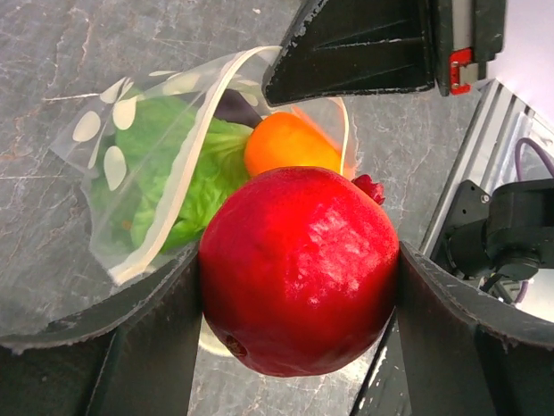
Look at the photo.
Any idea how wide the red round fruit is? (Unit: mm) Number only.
64

